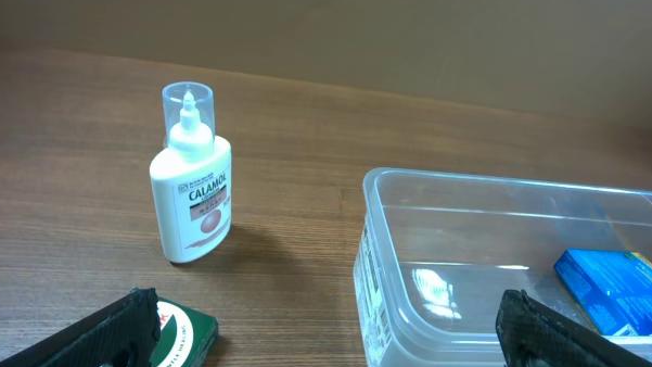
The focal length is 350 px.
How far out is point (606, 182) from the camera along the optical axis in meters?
0.488

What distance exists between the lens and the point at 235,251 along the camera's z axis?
0.299m

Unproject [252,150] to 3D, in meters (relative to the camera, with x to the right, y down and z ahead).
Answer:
(-0.087, -0.039, 0.418)

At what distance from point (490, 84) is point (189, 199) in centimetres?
55.5

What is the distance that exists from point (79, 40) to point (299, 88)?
343mm

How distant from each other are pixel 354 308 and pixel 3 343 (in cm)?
22.7

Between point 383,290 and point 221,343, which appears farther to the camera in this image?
point 221,343

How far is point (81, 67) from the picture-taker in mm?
509

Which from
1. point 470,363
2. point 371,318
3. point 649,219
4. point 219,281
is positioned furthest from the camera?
point 649,219

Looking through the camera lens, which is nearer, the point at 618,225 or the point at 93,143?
the point at 618,225

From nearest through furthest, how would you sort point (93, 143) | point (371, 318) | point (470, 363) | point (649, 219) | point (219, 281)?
point (470, 363), point (371, 318), point (219, 281), point (649, 219), point (93, 143)

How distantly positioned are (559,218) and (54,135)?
20.05 inches

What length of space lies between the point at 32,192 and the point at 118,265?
0.410ft

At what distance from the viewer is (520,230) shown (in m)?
0.299

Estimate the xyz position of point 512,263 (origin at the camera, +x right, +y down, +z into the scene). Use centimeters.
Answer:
(17.6, 7.5, 32.8)

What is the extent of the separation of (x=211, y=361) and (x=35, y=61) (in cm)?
52.4

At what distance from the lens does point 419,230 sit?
29.3cm

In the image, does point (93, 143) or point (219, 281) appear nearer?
point (219, 281)

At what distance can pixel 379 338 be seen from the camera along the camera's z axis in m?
0.201

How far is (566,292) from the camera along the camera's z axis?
317 mm

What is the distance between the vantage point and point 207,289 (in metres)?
0.268

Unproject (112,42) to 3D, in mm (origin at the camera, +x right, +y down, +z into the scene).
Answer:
(-330, -217, 542)

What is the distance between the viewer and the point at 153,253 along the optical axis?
11.22 inches
